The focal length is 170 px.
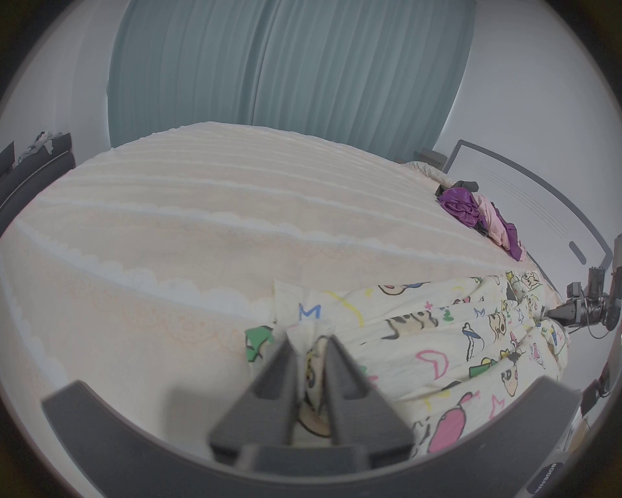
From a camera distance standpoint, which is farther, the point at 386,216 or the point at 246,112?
the point at 246,112

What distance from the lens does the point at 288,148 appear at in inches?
17.46

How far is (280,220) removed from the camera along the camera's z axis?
0.519 ft

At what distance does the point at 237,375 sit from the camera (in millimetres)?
60

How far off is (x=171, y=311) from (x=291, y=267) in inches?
3.11

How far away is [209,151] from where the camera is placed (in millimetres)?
295

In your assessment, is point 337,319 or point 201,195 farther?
point 201,195

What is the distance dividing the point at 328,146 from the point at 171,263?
2.610 feet

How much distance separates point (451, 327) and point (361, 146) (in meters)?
1.608

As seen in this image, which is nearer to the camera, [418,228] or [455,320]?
[455,320]

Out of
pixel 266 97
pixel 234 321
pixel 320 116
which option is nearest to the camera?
pixel 234 321

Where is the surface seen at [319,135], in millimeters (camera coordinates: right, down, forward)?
(79, -946, 1240)

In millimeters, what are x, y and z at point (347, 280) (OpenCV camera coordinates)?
(27, 23, 120)

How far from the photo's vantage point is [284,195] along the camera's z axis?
0.200 meters

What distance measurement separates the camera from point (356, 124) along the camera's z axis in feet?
3.912

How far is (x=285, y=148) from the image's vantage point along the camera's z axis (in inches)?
17.11

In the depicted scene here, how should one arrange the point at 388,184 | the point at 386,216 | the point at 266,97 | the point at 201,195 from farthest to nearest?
the point at 266,97 → the point at 388,184 → the point at 386,216 → the point at 201,195

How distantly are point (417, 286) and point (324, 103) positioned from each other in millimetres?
1506

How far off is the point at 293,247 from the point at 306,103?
145.4 centimetres

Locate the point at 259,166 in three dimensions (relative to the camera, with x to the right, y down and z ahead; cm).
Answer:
(-8.8, -14.4, 26.8)

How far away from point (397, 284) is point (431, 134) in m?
2.033

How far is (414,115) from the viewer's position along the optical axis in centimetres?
114.3

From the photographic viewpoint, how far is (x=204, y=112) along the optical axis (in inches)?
37.36
